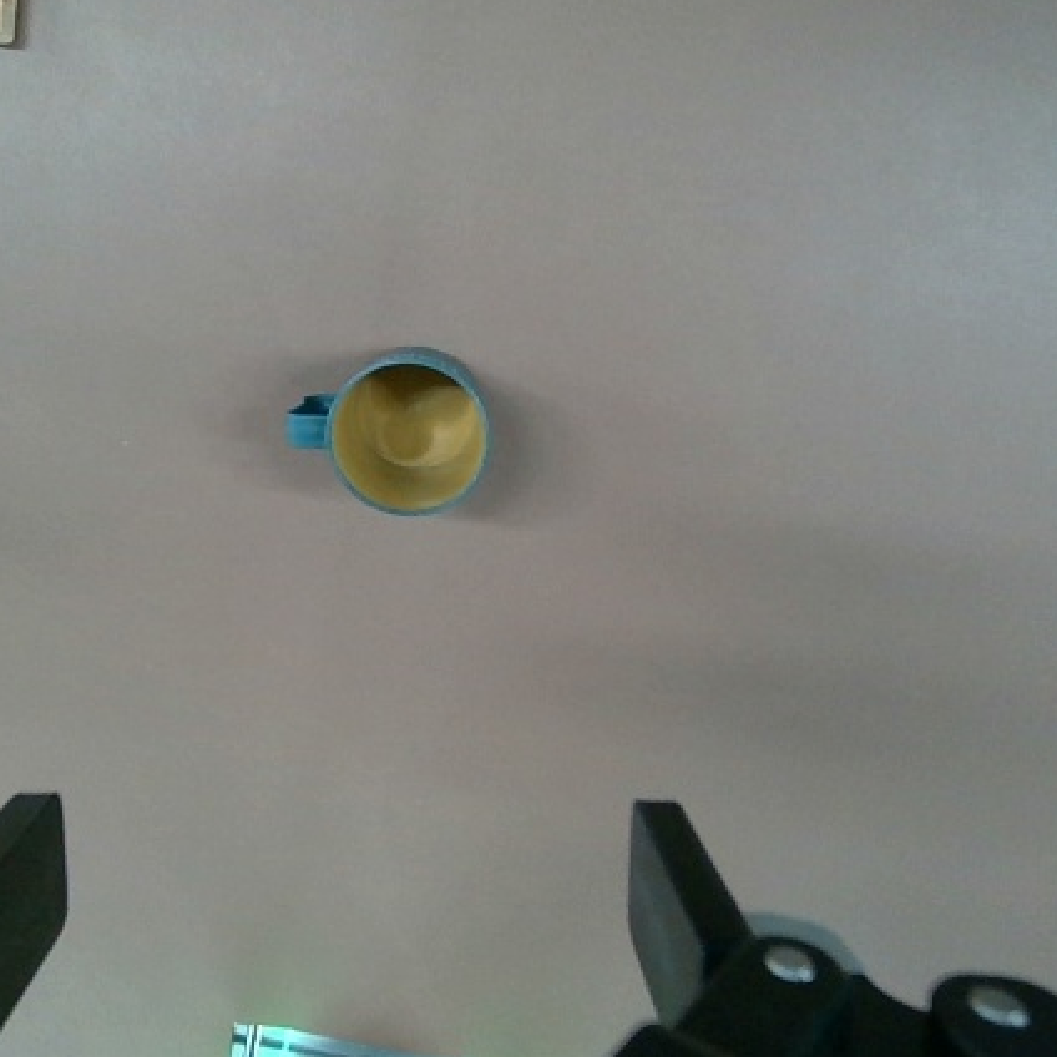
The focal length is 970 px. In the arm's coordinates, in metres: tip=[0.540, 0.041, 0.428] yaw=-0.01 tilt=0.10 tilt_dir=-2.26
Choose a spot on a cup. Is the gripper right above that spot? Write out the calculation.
Cup: pixel (405, 430)
Where the gripper would land: (440, 432)
Error right in the picture ~ -0.021 m
Error up in the picture ~ 0.002 m
Picture right, in the arm's axes = (cos(yaw), sin(yaw)) = (cos(-0.01), sin(-0.01)) = (1.000, -0.010)
Picture up, in the arm's axes = (-sin(yaw), cos(yaw)) = (0.010, 1.000)
Move = error right * picture right + error up * picture up = -0.021 * (1.000, -0.010) + 0.002 * (0.010, 1.000) = (-0.021, 0.002) m
Target = tip + move = (0.540, 0.041) + (-0.021, 0.002) = (0.519, 0.043) m
Length of the move = sqrt((-0.021)**2 + 0.002**2) = 0.021 m
Lined up (within 0.02 m)? 0.021 >= 0.02, so no
